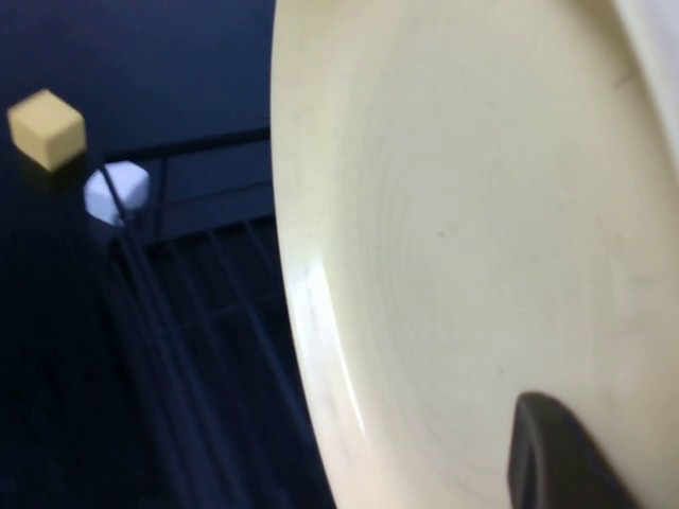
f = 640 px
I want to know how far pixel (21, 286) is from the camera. 40.4 cm.
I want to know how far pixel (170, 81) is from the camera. 52.6 cm.
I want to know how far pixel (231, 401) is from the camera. 38.5 cm.
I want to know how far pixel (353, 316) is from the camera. 20.7 cm.
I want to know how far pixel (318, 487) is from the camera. 37.2 cm.
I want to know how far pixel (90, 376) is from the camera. 38.4 cm.
